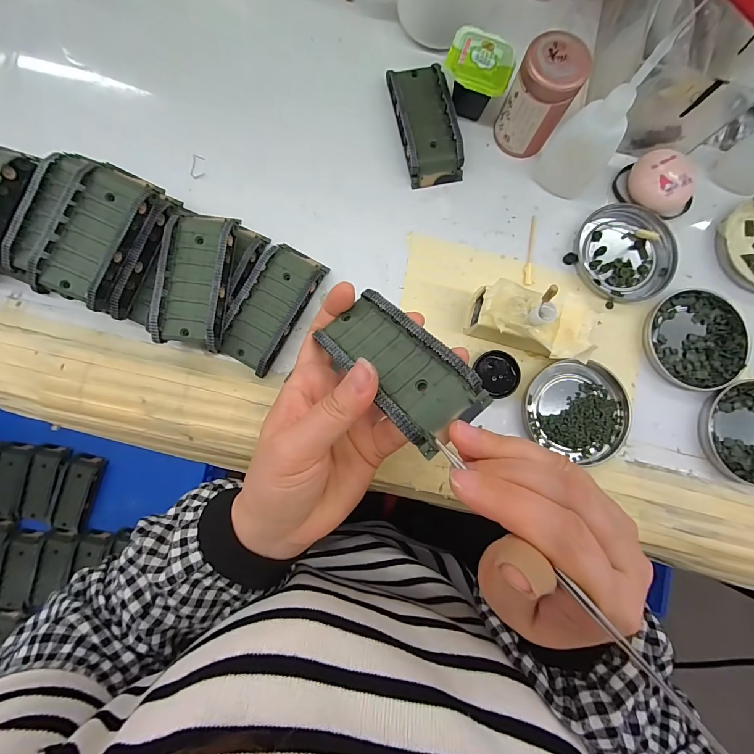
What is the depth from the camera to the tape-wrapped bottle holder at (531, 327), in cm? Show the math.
Edge pixels: (471, 311), (596, 347)
Real span across the line of sight ≈ 9.4 cm
Span in pixels = sqrt((596 - 471)^2 + (347 - 311)^2) = 130 px
Focal length ≈ 360 px
Depth = focal length * real span / span in pixels = 360 * 9.4 / 130 = 26.0 cm
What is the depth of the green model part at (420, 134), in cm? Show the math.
Edge pixels: (415, 69), (441, 184)
Real span across the line of sight ≈ 9.5 cm
Span in pixels = sqrt((441 - 415)^2 + (184 - 69)^2) = 118 px
Depth = focal length * real span / span in pixels = 360 * 9.5 / 118 = 29.0 cm
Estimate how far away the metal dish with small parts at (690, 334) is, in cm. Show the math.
Edge pixels: (642, 340), (748, 340)
Real span across the line of sight ≈ 8.3 cm
Span in pixels = 748 - 642 = 106 px
Depth = focal length * real span / span in pixels = 360 * 8.3 / 106 = 28.2 cm
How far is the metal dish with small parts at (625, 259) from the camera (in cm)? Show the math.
Edge pixels: (572, 251), (678, 251)
Real span across the line of sight ≈ 8.5 cm
Span in pixels = 678 - 572 = 106 px
Depth = focal length * real span / span in pixels = 360 * 8.5 / 106 = 28.9 cm
